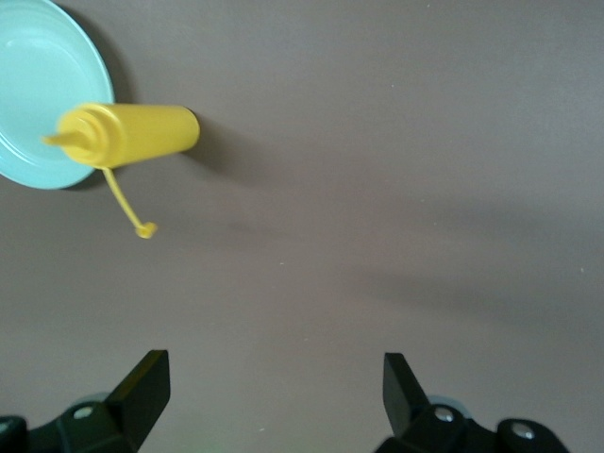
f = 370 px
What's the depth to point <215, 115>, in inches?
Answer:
15.0 inches.
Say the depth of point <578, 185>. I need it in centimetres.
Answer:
35.5 centimetres.
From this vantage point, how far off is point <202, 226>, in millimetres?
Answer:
425 millimetres.
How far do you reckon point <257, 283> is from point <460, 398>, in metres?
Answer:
0.291 metres.
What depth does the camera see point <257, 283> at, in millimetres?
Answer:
439 millimetres.
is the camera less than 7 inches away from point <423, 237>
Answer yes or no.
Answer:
No.
